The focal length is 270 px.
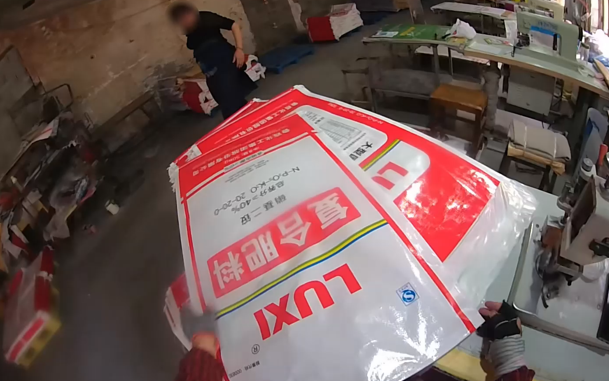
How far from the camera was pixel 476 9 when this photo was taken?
7.198 feet

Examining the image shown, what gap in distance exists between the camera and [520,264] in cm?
43.2

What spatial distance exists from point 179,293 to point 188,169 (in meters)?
0.677

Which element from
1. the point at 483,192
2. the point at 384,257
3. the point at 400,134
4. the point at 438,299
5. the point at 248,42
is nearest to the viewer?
the point at 438,299

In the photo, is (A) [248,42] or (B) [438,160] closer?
(B) [438,160]

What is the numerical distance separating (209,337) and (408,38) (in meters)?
2.068

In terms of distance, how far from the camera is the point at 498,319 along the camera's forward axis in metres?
0.343

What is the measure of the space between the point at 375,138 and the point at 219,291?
618 mm

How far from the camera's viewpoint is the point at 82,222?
2.222 meters

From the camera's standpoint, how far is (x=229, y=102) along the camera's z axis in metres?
2.276

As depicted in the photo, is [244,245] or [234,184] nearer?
[244,245]

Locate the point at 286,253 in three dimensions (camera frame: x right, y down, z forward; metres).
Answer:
(-0.041, 0.143, 0.597)

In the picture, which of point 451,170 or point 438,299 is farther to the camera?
point 451,170

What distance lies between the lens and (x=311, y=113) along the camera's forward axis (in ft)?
3.358

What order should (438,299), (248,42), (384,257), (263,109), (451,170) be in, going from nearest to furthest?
(438,299) < (384,257) < (451,170) < (263,109) < (248,42)

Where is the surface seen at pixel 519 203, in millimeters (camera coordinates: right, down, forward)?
(554, 37, 530)

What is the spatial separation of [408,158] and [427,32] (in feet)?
5.110

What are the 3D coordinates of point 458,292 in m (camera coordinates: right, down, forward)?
(0.314, 0.210, 0.455)

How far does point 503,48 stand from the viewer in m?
1.239

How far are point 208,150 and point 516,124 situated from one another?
1458 millimetres

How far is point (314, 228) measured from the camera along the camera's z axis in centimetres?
61.2

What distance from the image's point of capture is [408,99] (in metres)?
2.172

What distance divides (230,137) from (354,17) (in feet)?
15.909
